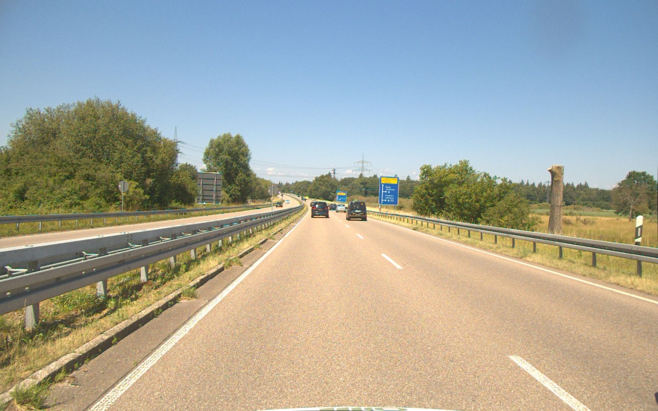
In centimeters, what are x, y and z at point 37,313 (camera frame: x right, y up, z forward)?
(-332, -119, 619)

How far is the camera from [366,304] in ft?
28.1

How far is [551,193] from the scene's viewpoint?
31.9 meters

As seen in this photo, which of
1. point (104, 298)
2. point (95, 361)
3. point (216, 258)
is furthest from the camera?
point (216, 258)

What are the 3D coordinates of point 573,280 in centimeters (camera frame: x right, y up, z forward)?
(506, -159, 1174)

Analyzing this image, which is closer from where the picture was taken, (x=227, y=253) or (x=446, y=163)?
(x=227, y=253)

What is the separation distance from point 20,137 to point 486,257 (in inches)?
1849

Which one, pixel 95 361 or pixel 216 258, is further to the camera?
pixel 216 258

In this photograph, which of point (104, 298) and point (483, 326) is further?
point (104, 298)

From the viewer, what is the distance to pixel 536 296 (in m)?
9.63

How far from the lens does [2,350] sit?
207 inches

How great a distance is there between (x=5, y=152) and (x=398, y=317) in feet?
162

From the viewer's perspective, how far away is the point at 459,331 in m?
6.82

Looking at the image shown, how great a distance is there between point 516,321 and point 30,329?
235 inches

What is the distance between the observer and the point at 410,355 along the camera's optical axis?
5703mm

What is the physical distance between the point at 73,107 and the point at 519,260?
1984 inches

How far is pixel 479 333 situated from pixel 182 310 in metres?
4.20

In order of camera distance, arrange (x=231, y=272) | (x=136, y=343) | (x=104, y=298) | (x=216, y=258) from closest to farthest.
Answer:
(x=136, y=343), (x=104, y=298), (x=231, y=272), (x=216, y=258)

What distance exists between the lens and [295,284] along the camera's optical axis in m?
10.7

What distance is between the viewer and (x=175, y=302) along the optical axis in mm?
8405

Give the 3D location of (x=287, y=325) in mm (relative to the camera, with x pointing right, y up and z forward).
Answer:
(-604, -1498, 7041)

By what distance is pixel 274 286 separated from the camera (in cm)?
1036

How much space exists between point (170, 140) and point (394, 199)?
29.1 metres
